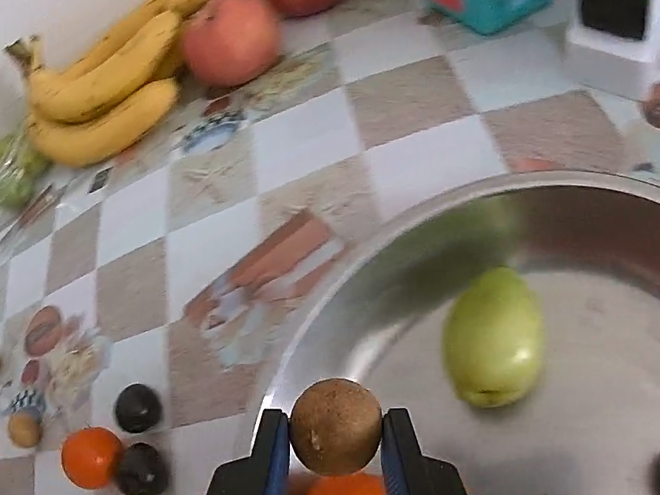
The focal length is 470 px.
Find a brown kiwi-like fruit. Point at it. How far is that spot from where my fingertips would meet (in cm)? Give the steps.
Where the fingertips would meet: pixel (333, 432), depth ≈ 12.9 cm
Brown kiwi-like fruit: pixel (335, 424), depth ≈ 11.0 cm
Forward = object depth − fingertip depth = 11.0 − 12.9 = -1.9 cm
Right of the fingertips ≈ 0.0 cm
Down from the fingertips ≈ -0.8 cm
Straight-line distance = √(forward² + right² + down²) = √((-1.9)² + 0.0² + (-0.8)²) = 2.1 cm
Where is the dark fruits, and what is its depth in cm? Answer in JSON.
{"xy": [139, 469], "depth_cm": 20.6}
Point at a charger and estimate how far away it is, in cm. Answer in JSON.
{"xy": [613, 2], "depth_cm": 16.2}
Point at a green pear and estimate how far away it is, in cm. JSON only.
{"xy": [494, 347], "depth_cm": 15.1}
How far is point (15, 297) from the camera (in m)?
0.342
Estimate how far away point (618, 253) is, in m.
0.166
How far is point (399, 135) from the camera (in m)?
0.241
